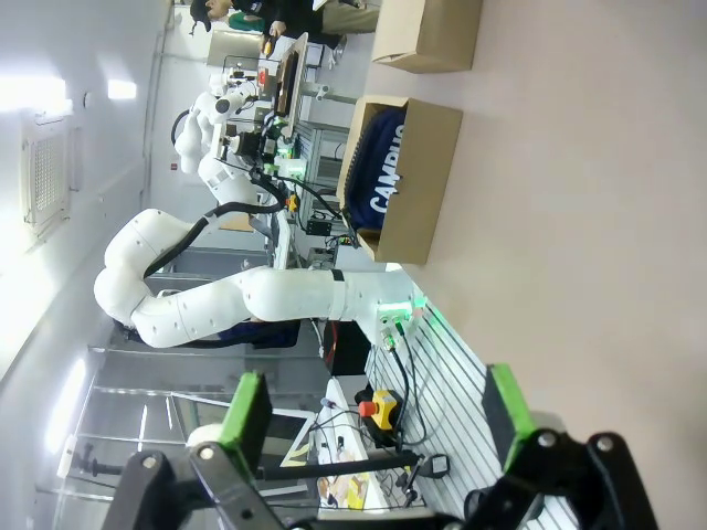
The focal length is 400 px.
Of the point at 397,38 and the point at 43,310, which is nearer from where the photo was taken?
the point at 397,38

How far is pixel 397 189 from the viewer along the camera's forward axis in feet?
1.76

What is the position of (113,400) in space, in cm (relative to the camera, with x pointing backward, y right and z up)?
(-282.4, -203.1, -108.8)

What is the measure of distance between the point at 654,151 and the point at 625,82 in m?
0.07

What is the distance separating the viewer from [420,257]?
59.5cm

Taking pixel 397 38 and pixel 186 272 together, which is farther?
pixel 186 272

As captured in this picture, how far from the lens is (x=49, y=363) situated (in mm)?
2345

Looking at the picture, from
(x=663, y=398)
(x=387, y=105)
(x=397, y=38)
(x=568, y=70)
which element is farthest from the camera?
(x=387, y=105)

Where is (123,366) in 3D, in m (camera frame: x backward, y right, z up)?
(-3.226, -2.152, -0.883)

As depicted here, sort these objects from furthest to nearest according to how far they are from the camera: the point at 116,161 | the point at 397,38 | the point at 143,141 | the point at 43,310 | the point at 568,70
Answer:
1. the point at 143,141
2. the point at 116,161
3. the point at 43,310
4. the point at 397,38
5. the point at 568,70

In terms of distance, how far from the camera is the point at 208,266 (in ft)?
16.64

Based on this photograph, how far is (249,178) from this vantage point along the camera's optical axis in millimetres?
962

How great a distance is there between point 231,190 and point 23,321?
222.2 centimetres

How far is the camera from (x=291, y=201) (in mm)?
2342

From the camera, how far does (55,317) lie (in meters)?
2.51

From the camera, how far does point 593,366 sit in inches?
11.94

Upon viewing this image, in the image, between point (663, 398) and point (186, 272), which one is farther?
point (186, 272)

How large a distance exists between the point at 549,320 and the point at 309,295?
0.56 meters

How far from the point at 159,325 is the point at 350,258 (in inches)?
71.47

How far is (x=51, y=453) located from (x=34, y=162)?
206.6cm

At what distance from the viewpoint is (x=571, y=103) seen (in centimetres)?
33.0

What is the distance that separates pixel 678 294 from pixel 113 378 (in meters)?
3.83

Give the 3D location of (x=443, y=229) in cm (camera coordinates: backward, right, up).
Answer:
(-56.4, 13.0, 6.2)
